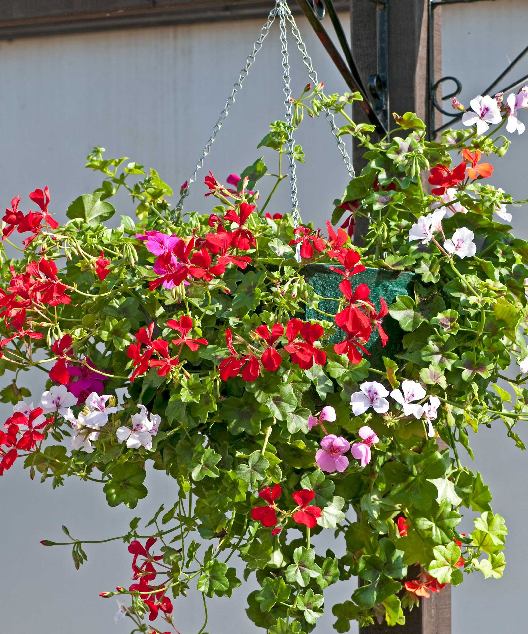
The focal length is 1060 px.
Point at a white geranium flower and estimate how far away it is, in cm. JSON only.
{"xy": [140, 430], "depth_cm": 122.6}
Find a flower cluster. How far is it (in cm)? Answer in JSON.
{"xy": [296, 514], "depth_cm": 120.1}
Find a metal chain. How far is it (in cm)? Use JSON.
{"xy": [316, 82], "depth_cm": 142.6}
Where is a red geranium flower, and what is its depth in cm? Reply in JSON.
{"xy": [238, 363], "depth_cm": 114.9}
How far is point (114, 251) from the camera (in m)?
1.392
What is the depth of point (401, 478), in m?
1.300
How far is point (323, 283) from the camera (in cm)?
126.5
